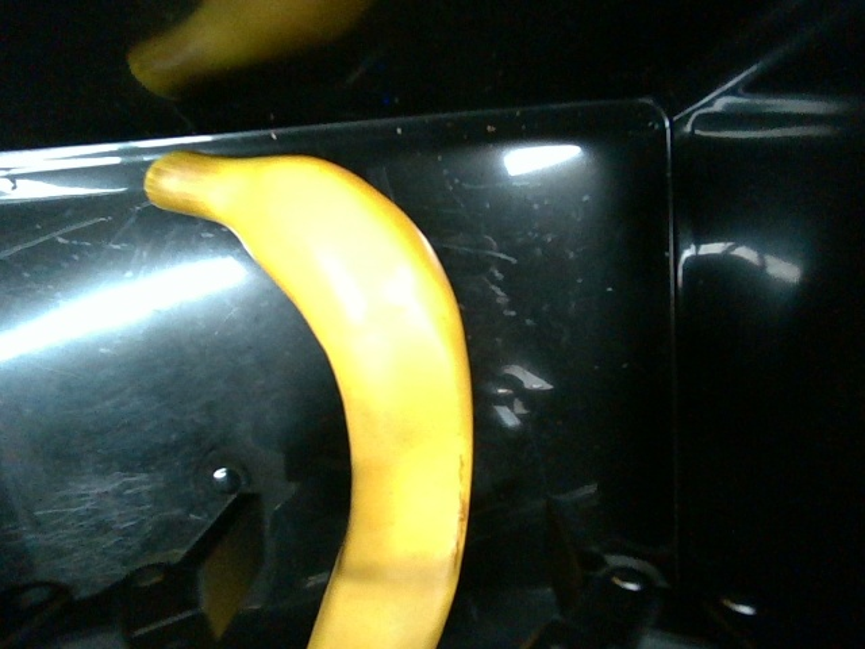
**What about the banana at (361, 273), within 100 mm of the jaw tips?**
Yes.

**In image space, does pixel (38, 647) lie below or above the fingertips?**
Below.

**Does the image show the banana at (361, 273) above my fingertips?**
Yes.

